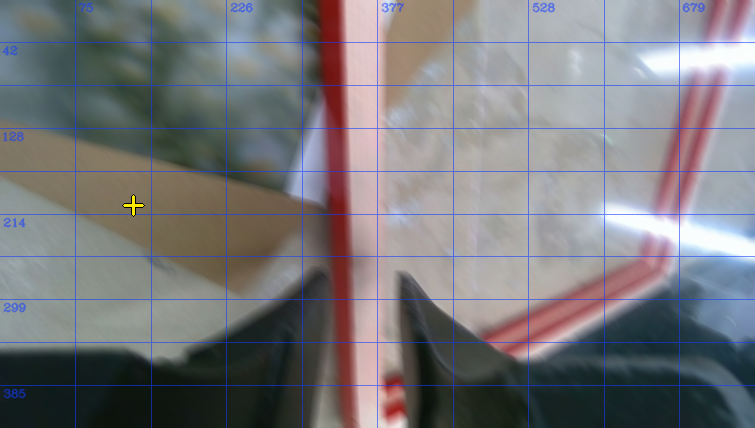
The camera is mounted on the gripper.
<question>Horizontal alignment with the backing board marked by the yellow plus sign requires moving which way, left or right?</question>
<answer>left</answer>
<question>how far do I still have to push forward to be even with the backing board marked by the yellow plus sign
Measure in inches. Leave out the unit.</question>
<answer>0.4</answer>
